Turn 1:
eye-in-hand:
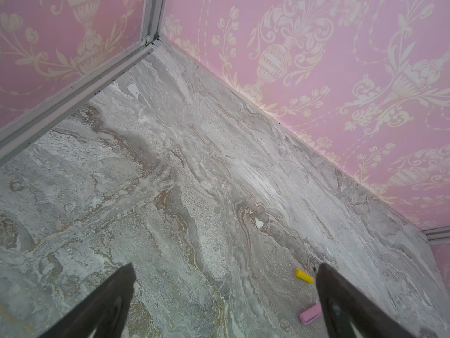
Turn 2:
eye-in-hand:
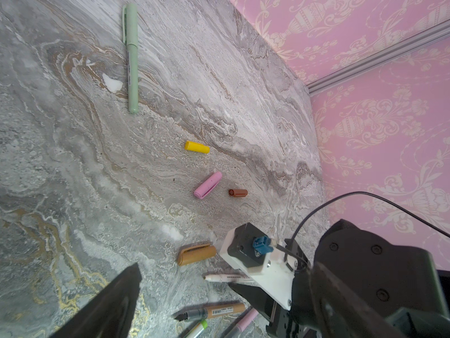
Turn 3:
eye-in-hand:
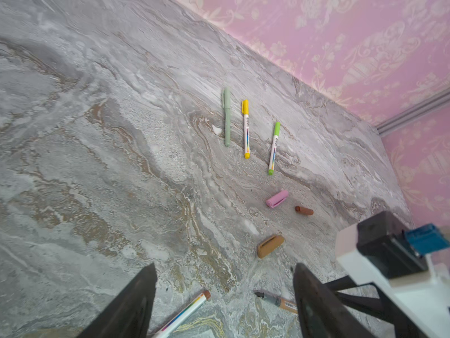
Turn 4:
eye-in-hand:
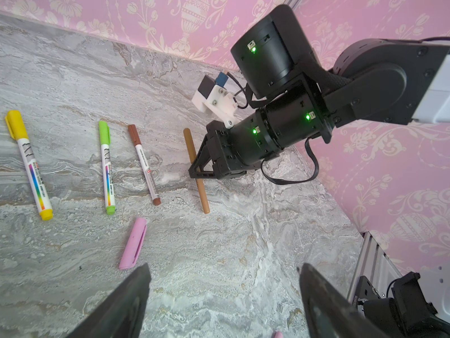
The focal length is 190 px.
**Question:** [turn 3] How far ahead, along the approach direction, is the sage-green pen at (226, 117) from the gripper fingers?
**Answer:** approximately 12.6 inches

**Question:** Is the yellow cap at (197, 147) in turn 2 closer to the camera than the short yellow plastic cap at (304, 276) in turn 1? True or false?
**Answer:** true

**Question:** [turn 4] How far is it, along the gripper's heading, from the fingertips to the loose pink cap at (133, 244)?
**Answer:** approximately 4.1 inches

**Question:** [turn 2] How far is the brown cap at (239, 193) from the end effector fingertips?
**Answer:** approximately 9.4 inches

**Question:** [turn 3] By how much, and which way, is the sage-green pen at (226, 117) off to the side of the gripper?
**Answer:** 0.3 inches right

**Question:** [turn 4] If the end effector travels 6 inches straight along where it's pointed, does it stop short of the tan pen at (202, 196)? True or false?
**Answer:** true

